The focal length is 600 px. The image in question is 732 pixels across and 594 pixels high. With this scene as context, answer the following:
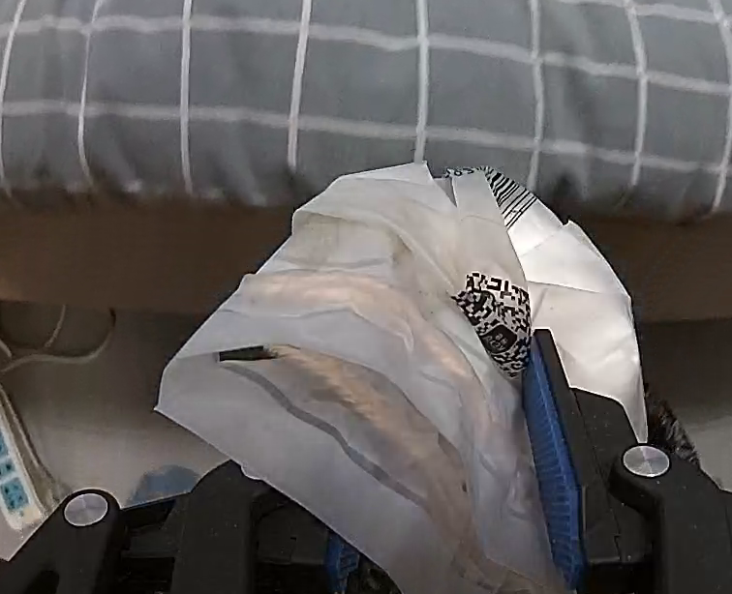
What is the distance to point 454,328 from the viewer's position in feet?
0.330

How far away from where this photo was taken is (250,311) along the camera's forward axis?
9.0 centimetres

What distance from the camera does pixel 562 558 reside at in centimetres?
7.2

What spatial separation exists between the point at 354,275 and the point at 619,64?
18.6 cm

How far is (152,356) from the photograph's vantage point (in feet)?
2.255

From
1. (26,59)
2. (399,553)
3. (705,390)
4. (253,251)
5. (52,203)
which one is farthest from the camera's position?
(705,390)

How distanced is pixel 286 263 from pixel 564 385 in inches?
2.02

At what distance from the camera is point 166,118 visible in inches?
8.73

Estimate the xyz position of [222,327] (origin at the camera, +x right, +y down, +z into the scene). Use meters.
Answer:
(-0.022, 0.005, 0.089)

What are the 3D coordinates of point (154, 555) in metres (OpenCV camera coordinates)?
(-0.030, 0.036, 0.073)

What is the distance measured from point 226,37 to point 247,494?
18.9cm

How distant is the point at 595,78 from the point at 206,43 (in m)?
0.159

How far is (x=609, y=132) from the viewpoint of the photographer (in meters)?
0.224

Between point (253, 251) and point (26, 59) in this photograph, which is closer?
point (26, 59)

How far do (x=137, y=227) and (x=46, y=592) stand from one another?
276 millimetres

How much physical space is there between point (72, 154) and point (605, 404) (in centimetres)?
22.7

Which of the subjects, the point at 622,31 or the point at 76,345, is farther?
the point at 76,345

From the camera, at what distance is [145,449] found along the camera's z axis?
648 mm

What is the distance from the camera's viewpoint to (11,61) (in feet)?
0.702

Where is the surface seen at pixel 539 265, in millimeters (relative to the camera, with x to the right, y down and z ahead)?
(40, -7, 132)

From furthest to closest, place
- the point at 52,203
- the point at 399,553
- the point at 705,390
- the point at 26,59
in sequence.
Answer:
the point at 705,390 → the point at 52,203 → the point at 26,59 → the point at 399,553

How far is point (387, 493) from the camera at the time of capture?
0.087 metres

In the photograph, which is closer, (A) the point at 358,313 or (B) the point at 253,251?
(A) the point at 358,313
